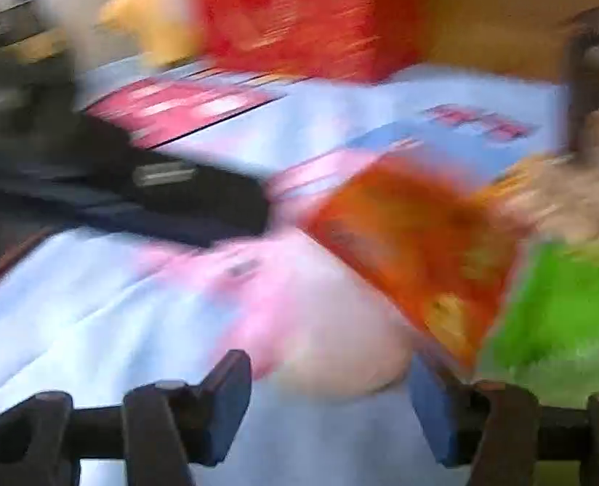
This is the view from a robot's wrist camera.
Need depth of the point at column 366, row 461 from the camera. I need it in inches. About 6.0 in.
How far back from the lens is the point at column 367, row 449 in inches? About 6.1 in.
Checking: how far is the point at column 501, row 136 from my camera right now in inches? About 12.7 in.
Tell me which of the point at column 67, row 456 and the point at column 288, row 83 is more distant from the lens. The point at column 288, row 83.
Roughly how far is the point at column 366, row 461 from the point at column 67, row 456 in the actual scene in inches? About 4.0 in.
